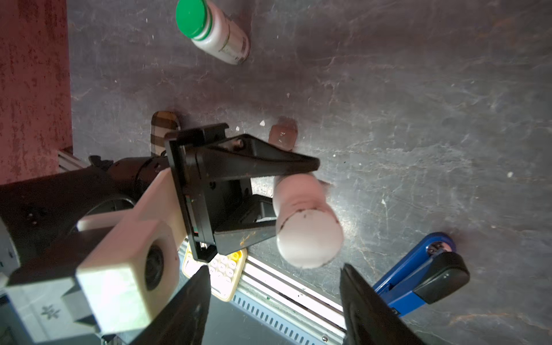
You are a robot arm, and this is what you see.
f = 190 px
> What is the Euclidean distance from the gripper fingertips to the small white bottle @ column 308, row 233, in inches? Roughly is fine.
1
